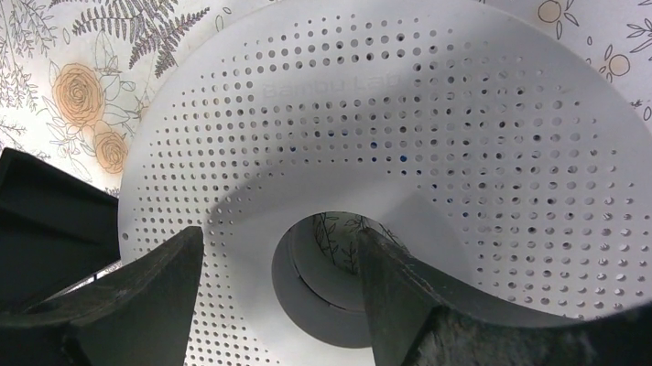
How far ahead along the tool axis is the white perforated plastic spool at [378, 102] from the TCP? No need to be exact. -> Approximately 2 centimeters
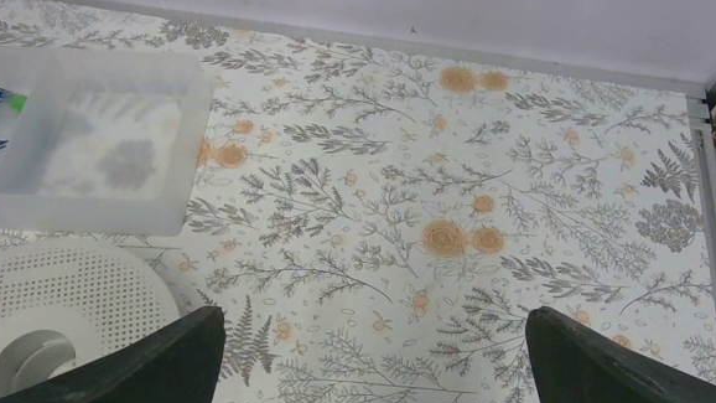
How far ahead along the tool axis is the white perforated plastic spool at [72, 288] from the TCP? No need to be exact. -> Approximately 15 centimeters
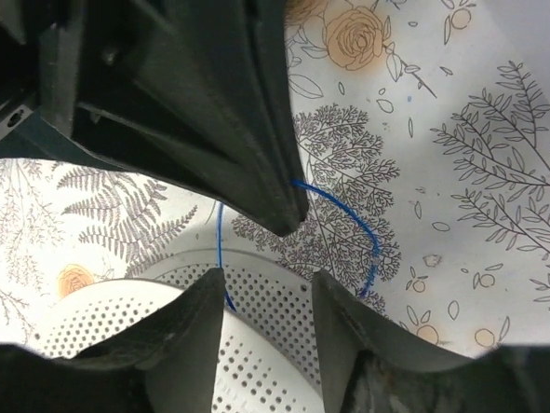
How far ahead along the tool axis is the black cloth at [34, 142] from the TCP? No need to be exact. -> Approximately 11 centimeters
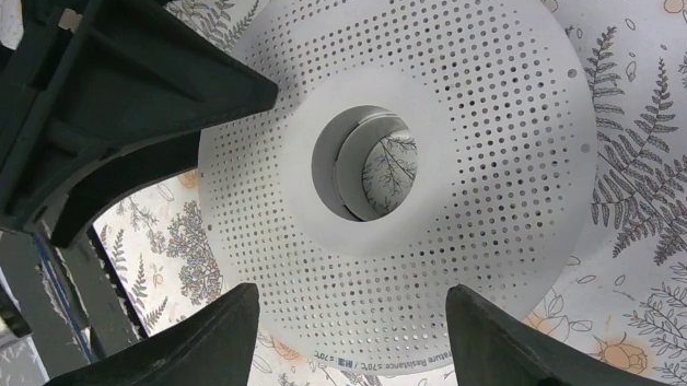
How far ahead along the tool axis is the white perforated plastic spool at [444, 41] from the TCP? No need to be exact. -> Approximately 12 centimeters
